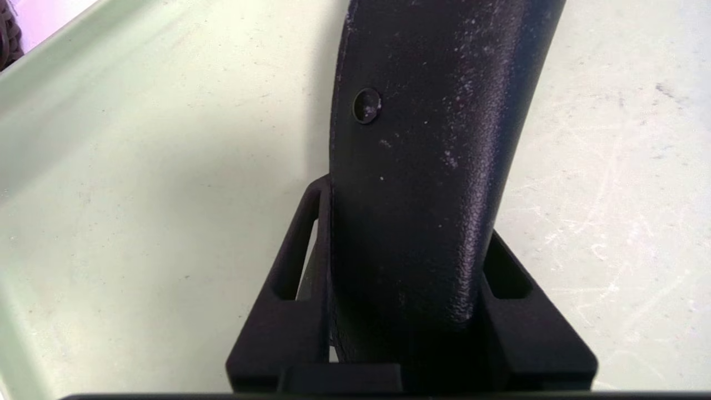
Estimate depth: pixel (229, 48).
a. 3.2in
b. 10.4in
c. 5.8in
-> c. 5.8in
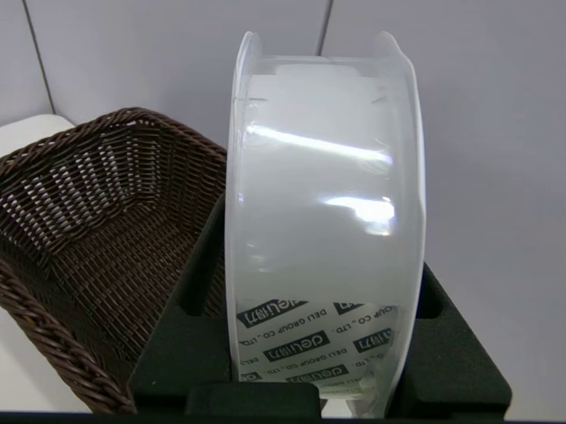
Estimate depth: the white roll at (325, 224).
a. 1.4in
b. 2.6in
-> b. 2.6in
